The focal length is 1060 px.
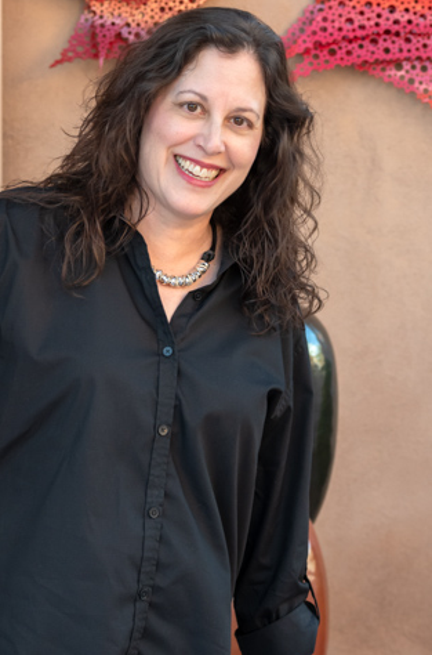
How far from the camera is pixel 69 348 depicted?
117 cm

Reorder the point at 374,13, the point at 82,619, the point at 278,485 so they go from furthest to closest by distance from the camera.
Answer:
the point at 374,13 → the point at 278,485 → the point at 82,619

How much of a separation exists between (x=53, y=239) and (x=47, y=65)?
1.44 metres

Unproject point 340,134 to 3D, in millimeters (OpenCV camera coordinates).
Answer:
(291, -453, 2531)

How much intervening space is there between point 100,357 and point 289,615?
1.48ft

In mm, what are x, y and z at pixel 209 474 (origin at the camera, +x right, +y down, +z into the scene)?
(-8, 170, 1228)

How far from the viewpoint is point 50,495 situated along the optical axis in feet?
3.75

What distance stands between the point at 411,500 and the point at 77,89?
127cm

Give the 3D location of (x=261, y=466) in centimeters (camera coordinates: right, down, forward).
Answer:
(6, 18, 137)

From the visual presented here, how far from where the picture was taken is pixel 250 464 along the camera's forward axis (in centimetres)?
128

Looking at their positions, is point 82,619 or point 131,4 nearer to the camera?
point 82,619

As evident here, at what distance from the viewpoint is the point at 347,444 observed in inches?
101

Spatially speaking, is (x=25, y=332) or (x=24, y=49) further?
(x=24, y=49)

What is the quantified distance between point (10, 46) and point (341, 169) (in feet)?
2.79

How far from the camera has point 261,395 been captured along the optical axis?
127 centimetres

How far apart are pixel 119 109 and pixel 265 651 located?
0.72 metres

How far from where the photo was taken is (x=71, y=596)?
1.13 meters

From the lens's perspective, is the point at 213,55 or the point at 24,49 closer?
the point at 213,55

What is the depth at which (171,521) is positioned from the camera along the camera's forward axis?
3.89ft

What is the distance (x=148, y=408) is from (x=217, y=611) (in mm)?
254

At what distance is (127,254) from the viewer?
127 centimetres

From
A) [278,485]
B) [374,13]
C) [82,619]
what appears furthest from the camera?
[374,13]

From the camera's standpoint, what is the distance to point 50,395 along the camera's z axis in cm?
115
